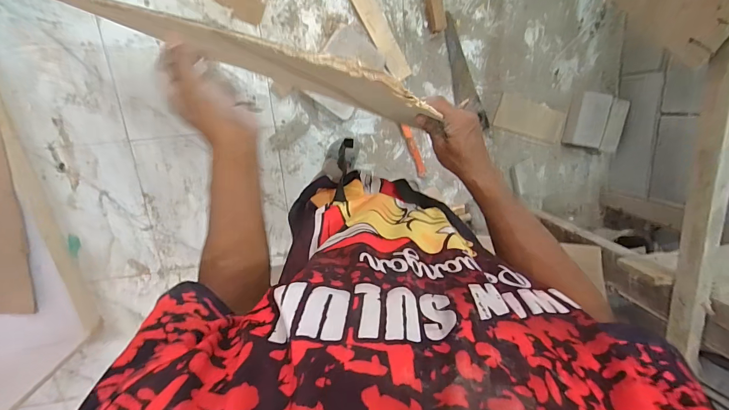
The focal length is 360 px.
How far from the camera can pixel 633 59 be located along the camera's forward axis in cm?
126.9

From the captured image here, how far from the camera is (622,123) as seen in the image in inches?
51.83

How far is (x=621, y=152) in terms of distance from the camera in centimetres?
135.4

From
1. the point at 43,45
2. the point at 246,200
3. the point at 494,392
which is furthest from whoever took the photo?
the point at 43,45

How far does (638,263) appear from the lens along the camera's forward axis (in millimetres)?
887

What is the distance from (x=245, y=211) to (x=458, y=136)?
0.278 m

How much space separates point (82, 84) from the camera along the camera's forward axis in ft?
3.729

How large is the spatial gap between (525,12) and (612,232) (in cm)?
93.6

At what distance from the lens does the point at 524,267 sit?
0.437 meters

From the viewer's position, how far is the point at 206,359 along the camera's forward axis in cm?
20.0

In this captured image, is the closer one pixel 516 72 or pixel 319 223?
pixel 319 223

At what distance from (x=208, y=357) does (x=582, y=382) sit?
0.224m

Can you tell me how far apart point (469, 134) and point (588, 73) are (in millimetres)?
1198

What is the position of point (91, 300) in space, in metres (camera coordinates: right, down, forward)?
(-1.016, 0.354, 1.326)

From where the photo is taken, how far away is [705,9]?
24.60 inches

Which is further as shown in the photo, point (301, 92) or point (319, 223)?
point (301, 92)

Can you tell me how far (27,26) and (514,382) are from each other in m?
1.555

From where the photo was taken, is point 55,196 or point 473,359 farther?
point 55,196

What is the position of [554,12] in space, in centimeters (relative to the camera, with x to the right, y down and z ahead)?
(66.9, -68.0, 125.9)

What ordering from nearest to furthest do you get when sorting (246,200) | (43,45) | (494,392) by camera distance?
(494,392)
(246,200)
(43,45)

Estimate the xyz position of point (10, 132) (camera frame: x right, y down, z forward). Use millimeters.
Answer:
(-1089, -223, 1097)

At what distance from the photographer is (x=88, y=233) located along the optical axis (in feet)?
4.107

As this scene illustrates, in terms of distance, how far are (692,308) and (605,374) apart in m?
0.743
